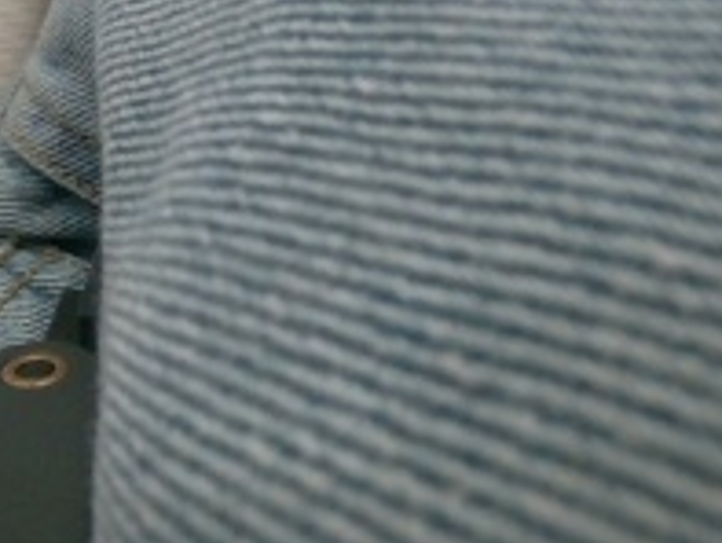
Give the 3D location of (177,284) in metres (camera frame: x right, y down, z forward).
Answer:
(-0.014, 0.001, 0.061)

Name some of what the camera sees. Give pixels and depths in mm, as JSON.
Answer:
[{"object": "denim", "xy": [555, 288], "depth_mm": 52}]

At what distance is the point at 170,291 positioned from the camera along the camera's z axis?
61 millimetres

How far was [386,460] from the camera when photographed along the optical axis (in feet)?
0.165

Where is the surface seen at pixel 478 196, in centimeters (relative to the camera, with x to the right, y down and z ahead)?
(0.8, -0.5, 5.5)

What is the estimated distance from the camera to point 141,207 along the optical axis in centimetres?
6.8

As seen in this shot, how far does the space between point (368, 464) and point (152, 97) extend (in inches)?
1.64

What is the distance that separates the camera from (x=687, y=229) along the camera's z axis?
5.2 centimetres

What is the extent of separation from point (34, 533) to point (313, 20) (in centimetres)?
4.9

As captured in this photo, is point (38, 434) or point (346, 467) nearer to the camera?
point (346, 467)

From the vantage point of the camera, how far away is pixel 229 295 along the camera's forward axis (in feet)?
0.190

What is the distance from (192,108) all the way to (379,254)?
24 millimetres

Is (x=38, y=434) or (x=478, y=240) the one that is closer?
(x=478, y=240)

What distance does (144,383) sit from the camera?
5.9 centimetres

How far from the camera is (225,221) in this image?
0.199 feet

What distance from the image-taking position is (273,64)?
0.214ft
